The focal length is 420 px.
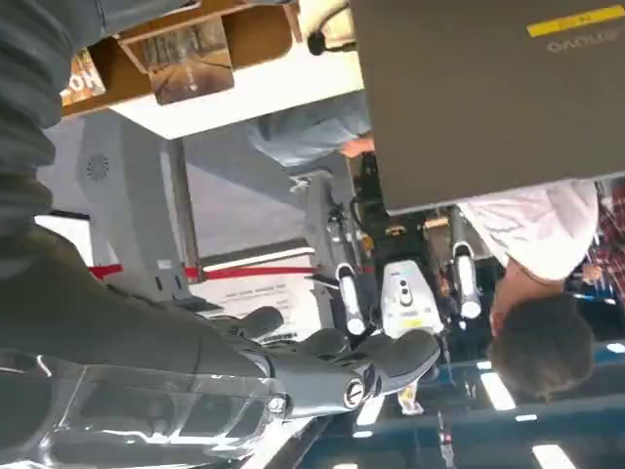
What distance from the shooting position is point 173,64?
0.269 meters

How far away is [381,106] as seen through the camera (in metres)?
0.347

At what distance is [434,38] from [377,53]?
5.1 cm

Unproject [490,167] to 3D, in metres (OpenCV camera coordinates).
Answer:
(0.129, -0.048, 0.298)

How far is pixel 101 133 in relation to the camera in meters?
1.371

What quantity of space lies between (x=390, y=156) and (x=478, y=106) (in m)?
0.080

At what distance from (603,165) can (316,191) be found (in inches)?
130.38

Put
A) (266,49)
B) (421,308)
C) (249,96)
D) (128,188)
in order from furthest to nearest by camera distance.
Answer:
(421,308) → (128,188) → (249,96) → (266,49)

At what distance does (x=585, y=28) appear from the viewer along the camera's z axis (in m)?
0.328

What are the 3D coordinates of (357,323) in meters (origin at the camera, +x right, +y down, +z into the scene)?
(0.242, 0.471, 2.215)

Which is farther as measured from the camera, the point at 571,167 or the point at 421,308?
the point at 421,308

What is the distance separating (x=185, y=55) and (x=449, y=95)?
0.202 meters

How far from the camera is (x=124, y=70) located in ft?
0.933

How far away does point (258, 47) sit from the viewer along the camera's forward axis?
263 millimetres

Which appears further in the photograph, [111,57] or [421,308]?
[421,308]

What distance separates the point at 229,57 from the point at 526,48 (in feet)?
0.789

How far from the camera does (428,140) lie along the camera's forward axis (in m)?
0.322

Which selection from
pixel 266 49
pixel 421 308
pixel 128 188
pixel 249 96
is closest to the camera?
pixel 266 49

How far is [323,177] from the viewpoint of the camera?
353.6cm

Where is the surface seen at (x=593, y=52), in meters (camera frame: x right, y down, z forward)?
(0.220, -0.143, 0.317)

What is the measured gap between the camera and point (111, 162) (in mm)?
1355

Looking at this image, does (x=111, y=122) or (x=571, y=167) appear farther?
(x=111, y=122)

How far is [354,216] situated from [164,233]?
3.636 feet
